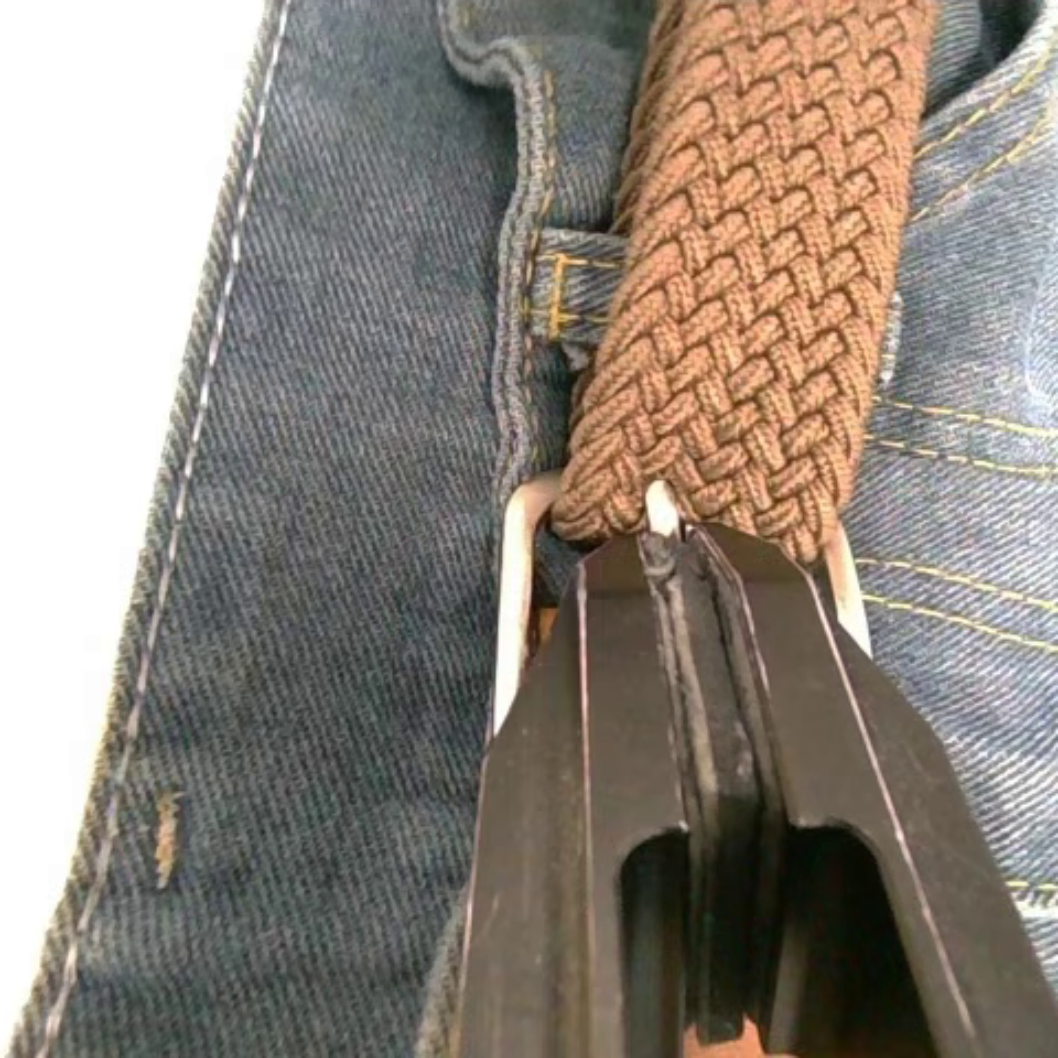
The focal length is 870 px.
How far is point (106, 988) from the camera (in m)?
0.083
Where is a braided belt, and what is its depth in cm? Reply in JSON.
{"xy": [757, 245], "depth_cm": 9.4}
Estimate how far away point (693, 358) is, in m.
0.095
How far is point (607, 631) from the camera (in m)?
0.071
